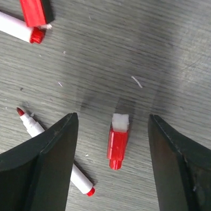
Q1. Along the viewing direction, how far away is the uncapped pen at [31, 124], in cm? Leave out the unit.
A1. 15.8

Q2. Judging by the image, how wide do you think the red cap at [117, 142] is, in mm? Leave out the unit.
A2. 13

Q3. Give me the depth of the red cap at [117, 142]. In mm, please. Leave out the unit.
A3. 151

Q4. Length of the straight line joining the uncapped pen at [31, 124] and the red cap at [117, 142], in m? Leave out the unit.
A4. 0.060

